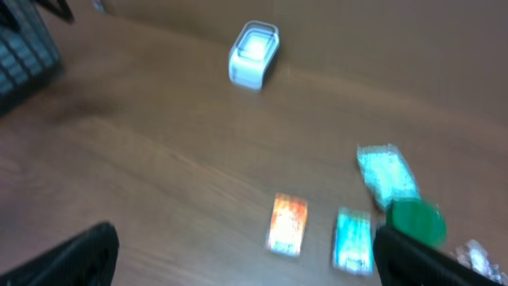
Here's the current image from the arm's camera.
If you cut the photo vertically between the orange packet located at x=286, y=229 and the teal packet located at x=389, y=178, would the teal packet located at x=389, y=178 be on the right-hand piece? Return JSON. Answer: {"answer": "yes"}
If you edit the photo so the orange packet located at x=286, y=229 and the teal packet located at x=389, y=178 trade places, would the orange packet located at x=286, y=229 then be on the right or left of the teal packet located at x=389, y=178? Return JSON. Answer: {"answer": "right"}
